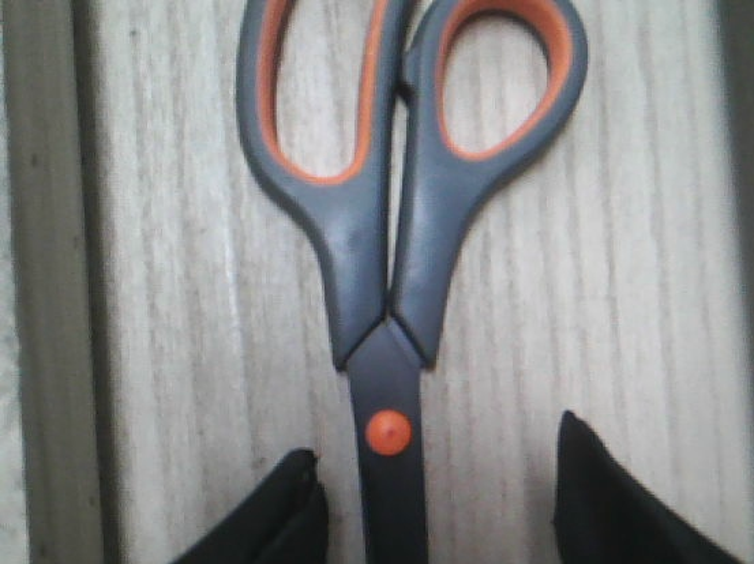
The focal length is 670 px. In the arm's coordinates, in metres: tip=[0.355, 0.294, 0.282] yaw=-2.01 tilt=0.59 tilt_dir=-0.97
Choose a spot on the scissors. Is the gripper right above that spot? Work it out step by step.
Scissors: at (386, 327)
Spot straight below the gripper: (397, 476)
Gap right in the image ~ -0.002 m
Gap up in the image ~ 0.033 m
Image right, in the arm's axes = (cos(yaw), sin(yaw)) = (cos(-2.01), sin(-2.01)) = (-0.425, -0.905)
Image up, in the arm's axes = (-sin(yaw), cos(yaw)) = (0.905, -0.425)
Move = gap right * image right + gap up * image up = -0.002 * (-0.425, -0.905) + 0.033 * (0.905, -0.425) = (0.031, -0.012) m
Target = tip + move = (0.355, 0.294) + (0.031, -0.012) = (0.386, 0.282) m
Length of the move = sqrt(0.031**2 + (-0.012)**2) = 0.033 m
Lined up (within 0.02 m)? 0.033 >= 0.02, so no
